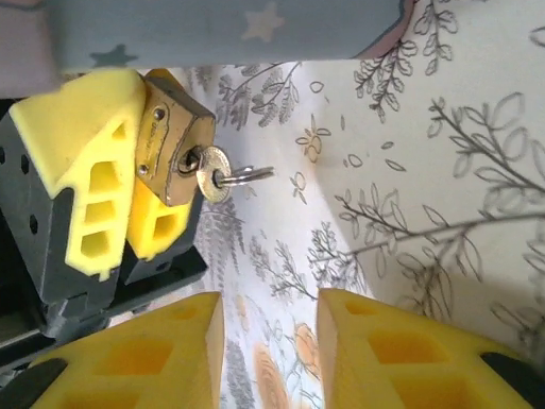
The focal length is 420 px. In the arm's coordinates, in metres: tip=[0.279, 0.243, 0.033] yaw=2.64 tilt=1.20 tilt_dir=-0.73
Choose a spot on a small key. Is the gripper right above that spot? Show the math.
Small key: pixel (211, 173)
Going straight down, the gripper lands at: (361, 289)
Error right in the image ~ -0.030 m
Error up in the image ~ 0.024 m
Image right, in the arm's axes = (cos(yaw), sin(yaw)) = (cos(2.64), sin(2.64)) = (-0.877, 0.481)
Image up, in the arm's axes = (-sin(yaw), cos(yaw)) = (-0.481, -0.877)
Move = error right * image right + error up * image up = -0.030 * (-0.877, 0.481) + 0.024 * (-0.481, -0.877) = (0.015, -0.035) m
New position = tip + move = (0.279, 0.243) + (0.015, -0.035) = (0.294, 0.208) m
Distance to move = sqrt(0.015**2 + (-0.035)**2) = 0.038 m
Lined up (within 0.02 m)? 0.038 >= 0.02, so no
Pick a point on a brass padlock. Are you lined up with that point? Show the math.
Brass padlock: pixel (171, 152)
Going straight down, the gripper lands at: (361, 289)
Error right in the image ~ -0.035 m
Error up in the image ~ 0.031 m
Image right, in the arm's axes = (cos(yaw), sin(yaw)) = (cos(2.64), sin(2.64)) = (-0.877, 0.481)
Image up, in the arm's axes = (-sin(yaw), cos(yaw)) = (-0.481, -0.877)
Move = error right * image right + error up * image up = -0.035 * (-0.877, 0.481) + 0.031 * (-0.481, -0.877) = (0.016, -0.044) m
New position = tip + move = (0.279, 0.243) + (0.016, -0.044) = (0.295, 0.199) m
Distance to move = sqrt(0.016**2 + (-0.044)**2) = 0.047 m
Lined up (within 0.02 m)? 0.047 >= 0.02, so no
